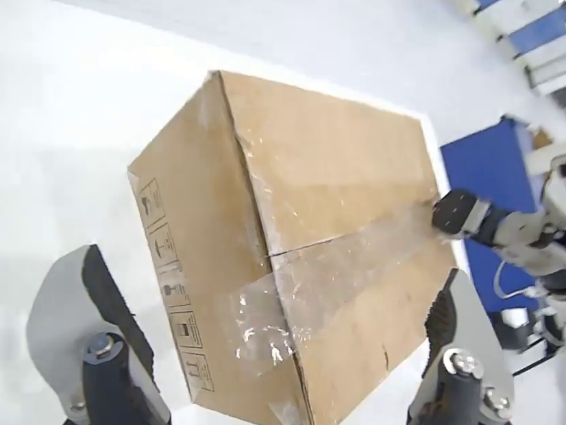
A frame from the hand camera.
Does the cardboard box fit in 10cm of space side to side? no
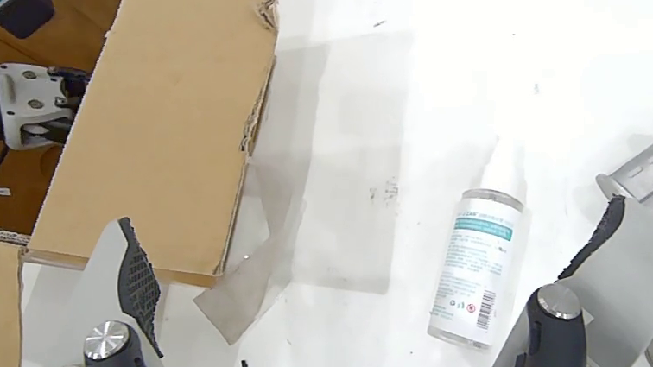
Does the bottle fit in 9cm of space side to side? yes
